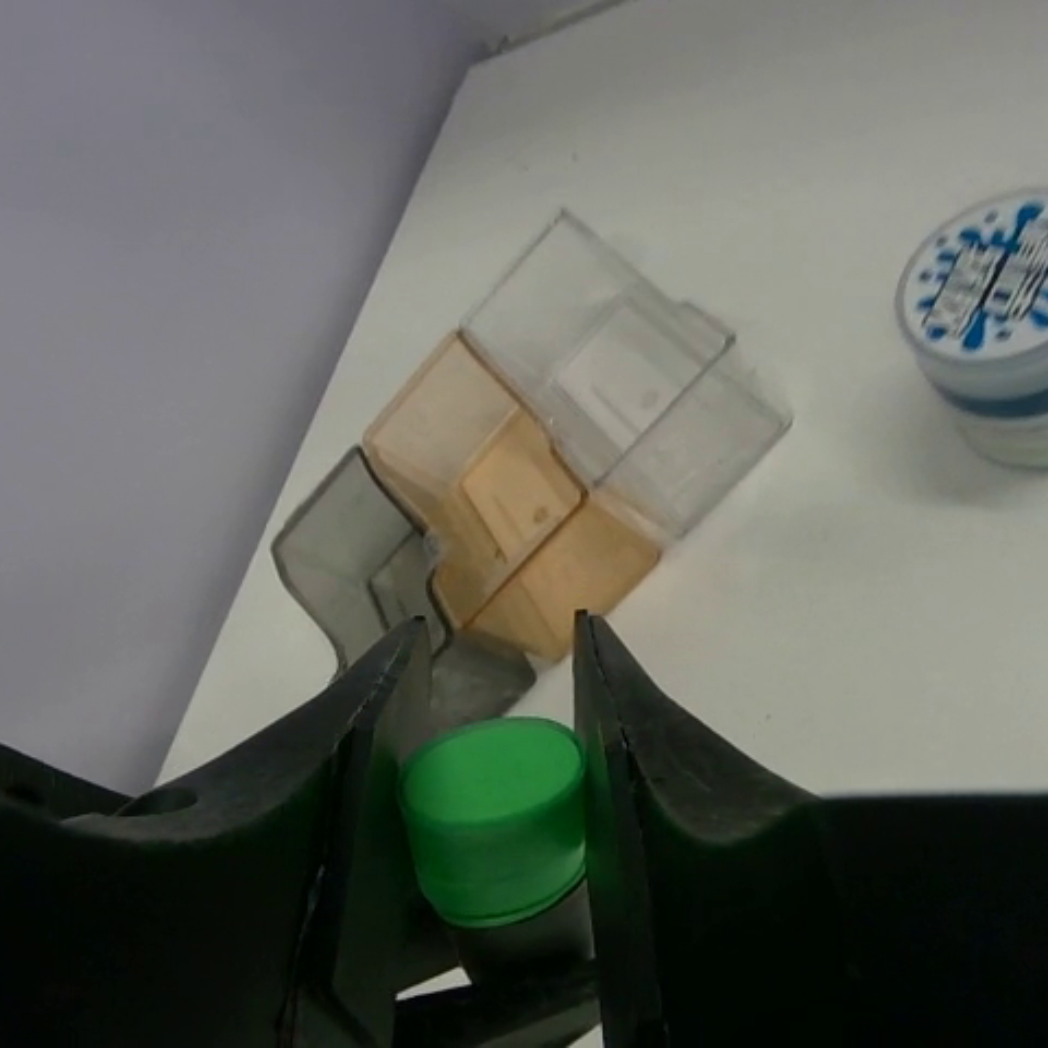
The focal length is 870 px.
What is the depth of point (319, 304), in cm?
67.0
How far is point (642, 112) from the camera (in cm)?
53.4
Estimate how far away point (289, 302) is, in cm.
65.0
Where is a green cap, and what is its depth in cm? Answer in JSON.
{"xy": [492, 791], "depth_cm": 11.9}
